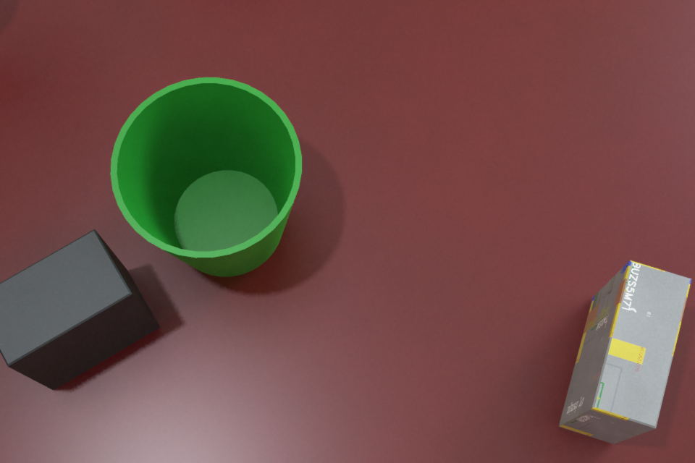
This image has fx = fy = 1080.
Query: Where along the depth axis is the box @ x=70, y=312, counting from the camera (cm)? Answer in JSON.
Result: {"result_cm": 49.7}
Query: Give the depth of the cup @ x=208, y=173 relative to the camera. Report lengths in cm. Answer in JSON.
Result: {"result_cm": 59.8}
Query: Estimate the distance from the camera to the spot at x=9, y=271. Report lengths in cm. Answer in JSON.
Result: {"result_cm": 58.6}
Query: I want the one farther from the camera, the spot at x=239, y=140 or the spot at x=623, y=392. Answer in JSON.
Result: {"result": "spot at x=239, y=140"}
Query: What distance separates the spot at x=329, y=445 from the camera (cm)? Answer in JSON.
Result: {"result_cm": 56.1}
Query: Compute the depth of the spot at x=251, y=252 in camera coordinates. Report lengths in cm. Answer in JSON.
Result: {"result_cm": 52.0}
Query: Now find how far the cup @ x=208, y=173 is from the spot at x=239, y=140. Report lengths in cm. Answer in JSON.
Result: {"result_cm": 4.1}
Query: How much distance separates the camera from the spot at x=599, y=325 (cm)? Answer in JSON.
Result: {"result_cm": 53.3}
